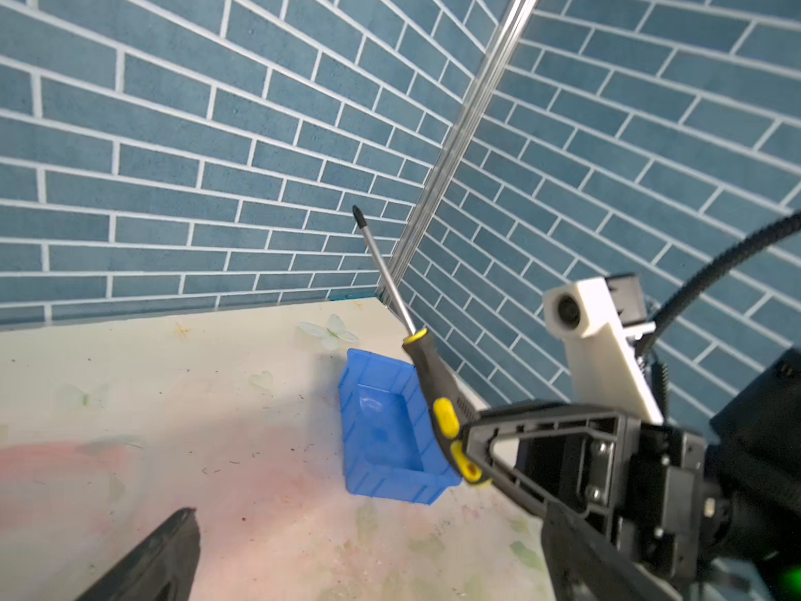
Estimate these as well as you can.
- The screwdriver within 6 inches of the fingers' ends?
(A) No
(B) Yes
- (B) Yes
